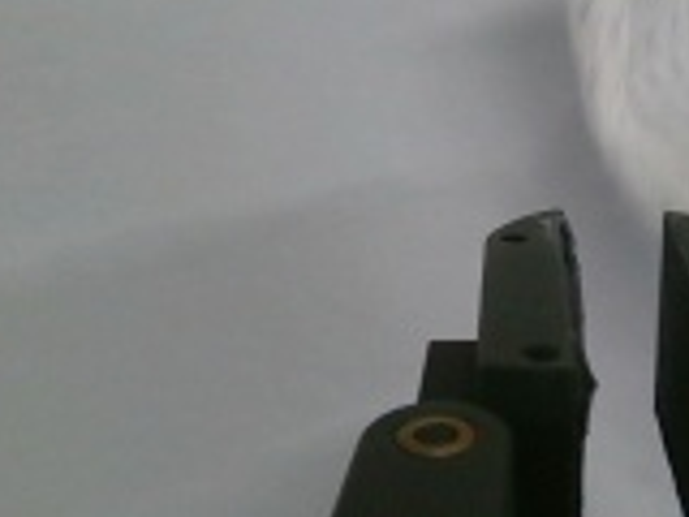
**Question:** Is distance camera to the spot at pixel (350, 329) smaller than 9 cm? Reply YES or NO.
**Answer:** NO

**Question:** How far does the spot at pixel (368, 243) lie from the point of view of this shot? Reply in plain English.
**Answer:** From the viewpoint of this photo, the spot at pixel (368, 243) is 16.2 cm away.

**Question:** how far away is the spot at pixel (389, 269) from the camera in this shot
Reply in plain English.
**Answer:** In camera coordinates, the spot at pixel (389, 269) has a depth of 16.1 cm.

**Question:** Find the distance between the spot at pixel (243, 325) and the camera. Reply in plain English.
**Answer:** In camera coordinates, the spot at pixel (243, 325) has a depth of 15.3 cm.

